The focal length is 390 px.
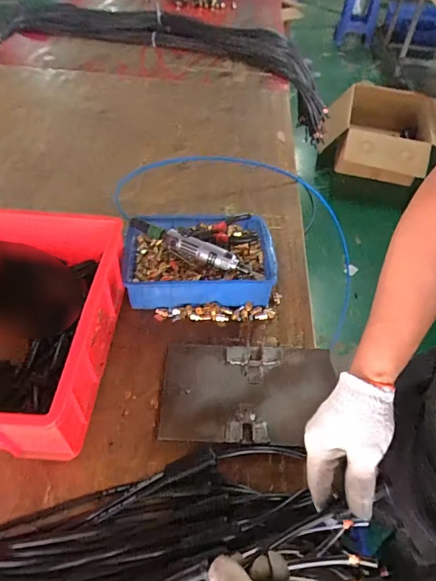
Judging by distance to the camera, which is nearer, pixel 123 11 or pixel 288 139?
pixel 288 139

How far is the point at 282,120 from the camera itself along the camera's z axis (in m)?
1.254

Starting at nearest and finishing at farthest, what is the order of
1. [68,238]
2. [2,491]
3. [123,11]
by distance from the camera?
[2,491], [68,238], [123,11]

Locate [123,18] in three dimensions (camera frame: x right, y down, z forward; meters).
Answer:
(-0.442, -1.274, 1.835)

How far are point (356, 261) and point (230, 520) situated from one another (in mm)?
1710

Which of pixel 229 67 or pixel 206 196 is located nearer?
pixel 206 196

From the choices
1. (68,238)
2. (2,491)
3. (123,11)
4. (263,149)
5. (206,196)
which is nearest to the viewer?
(2,491)

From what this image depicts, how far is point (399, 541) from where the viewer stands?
538 mm

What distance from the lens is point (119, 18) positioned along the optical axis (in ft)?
6.004

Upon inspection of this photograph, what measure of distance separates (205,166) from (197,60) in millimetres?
815

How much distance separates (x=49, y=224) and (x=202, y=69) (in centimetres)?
114.7

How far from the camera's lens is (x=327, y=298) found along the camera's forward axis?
201.7 cm

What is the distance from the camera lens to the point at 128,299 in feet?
2.475

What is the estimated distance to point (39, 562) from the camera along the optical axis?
48.5 centimetres

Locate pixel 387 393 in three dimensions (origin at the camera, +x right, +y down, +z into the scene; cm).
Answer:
(17.4, 10.6, 40.3)

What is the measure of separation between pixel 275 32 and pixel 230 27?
30.0cm

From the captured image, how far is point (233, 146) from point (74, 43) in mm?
1214

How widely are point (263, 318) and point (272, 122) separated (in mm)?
762

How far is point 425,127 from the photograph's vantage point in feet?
7.272

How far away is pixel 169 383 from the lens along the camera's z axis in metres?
0.649

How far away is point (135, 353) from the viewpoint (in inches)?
27.64

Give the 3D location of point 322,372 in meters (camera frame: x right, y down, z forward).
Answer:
(0.182, 0.144, 0.685)

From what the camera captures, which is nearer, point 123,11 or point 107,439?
point 107,439
